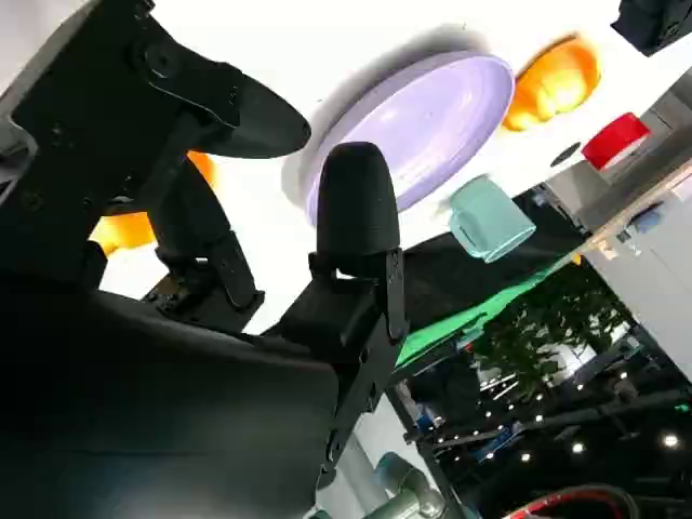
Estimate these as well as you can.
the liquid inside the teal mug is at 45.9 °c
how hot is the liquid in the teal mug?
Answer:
45.9 °c
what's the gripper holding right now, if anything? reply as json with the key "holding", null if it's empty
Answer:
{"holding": null}
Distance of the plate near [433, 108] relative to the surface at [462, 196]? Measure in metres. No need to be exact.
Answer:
About 0.2 m.
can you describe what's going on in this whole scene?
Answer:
a black robot gripper is reaching over a white table with a purple plate, a teal mug, a red cylindrical item and some orange objects on it. the view is tilted, and behind the table there's a dark area with small lights and some greenery.
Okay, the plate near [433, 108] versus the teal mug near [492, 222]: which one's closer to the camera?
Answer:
The plate.
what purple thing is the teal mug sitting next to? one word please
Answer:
plate
